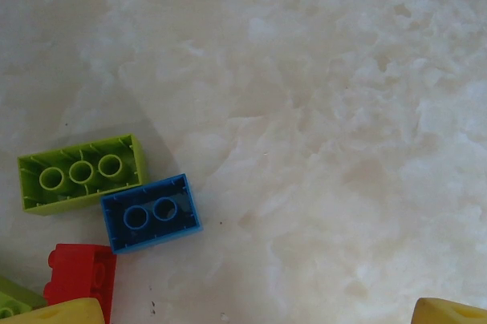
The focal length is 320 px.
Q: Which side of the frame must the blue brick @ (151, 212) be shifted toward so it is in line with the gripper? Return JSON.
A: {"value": "right"}
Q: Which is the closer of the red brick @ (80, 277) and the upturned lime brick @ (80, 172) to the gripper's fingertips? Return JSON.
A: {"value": "red brick"}
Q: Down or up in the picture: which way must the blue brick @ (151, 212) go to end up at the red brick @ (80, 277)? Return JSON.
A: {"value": "down"}
